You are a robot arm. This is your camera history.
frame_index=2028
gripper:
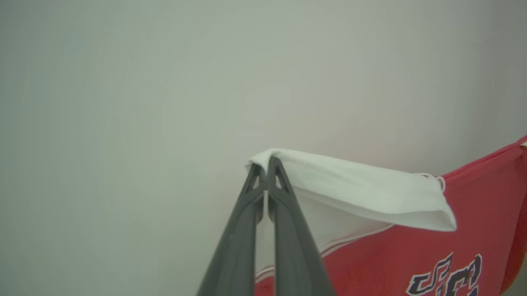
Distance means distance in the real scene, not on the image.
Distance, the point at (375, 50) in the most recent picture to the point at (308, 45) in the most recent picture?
Around 9 cm, point to point.
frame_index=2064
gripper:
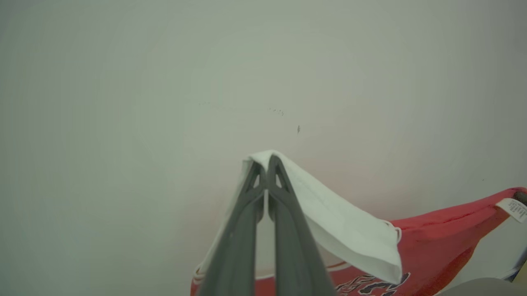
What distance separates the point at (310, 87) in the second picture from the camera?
Its depth is about 23 cm.
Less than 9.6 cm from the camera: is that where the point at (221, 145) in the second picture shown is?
No.
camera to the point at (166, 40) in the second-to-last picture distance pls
21 cm, roughly.
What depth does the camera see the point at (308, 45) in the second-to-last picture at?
I'd say 24 cm.
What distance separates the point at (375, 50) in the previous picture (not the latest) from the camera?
Close to 25 cm.
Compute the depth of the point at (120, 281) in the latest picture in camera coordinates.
Its depth is about 21 cm.
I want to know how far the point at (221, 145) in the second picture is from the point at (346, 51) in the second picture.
About 19 cm apart.
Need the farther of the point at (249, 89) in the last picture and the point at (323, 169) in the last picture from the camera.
The point at (323, 169) in the last picture is further away.
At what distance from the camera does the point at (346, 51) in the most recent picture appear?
The depth is 24 cm.
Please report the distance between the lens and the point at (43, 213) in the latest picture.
That's 17 cm.
